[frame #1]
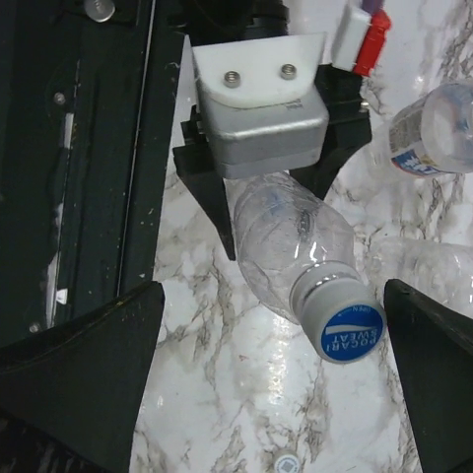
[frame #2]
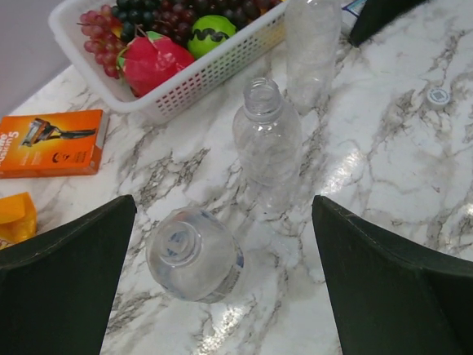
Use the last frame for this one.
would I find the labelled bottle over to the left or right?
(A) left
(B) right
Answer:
B
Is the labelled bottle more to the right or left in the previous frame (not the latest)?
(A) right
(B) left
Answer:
A
